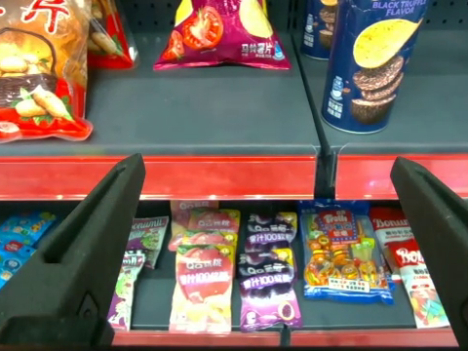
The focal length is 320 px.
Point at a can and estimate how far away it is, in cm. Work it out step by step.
Position in the image: (375, 33)
Endpoints: (330, 57), (404, 69)
Span in the image = √((404 − 330)² + (69 − 57)²) = 75 px
Real span ≈ 5.9 cm
Depth = focal length × real span / span in the image = 320 × 5.9 / 75 = 25.2 cm
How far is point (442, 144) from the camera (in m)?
0.269
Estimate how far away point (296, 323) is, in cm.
57.2
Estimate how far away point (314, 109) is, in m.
0.335
